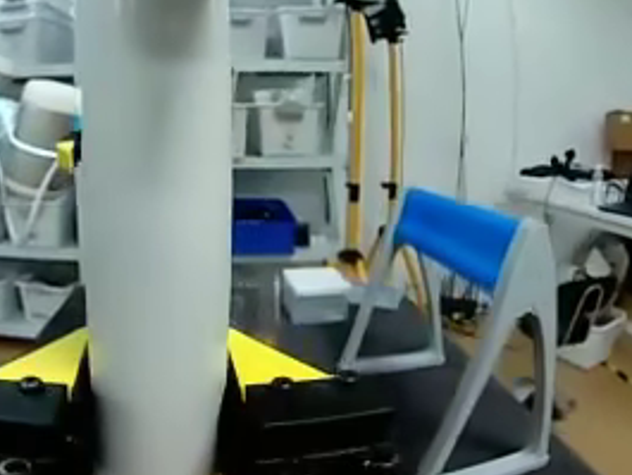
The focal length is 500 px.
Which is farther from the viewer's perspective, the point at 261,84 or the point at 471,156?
the point at 471,156

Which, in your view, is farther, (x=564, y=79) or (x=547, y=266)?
(x=564, y=79)

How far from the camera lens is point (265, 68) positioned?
2079mm

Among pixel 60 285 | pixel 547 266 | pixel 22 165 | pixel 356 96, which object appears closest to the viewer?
pixel 547 266

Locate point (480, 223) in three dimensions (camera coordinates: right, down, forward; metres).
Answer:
(0.165, -0.009, 0.483)

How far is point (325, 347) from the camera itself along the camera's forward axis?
31.65 inches

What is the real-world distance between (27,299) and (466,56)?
9.025 feet

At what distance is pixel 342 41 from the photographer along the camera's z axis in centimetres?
213.0

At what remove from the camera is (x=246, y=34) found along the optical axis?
6.740 feet

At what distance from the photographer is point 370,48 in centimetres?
262.1

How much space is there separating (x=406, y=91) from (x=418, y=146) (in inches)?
12.37

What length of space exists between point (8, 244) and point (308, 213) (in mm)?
1576

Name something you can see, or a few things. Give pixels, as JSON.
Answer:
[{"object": "pipette", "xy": [163, 266]}]

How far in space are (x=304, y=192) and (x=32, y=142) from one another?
2183mm

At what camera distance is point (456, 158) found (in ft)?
9.523

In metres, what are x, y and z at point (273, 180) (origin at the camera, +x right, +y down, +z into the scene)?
(-0.233, -0.310, 2.716)

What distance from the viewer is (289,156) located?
2171 millimetres

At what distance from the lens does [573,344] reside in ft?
5.753
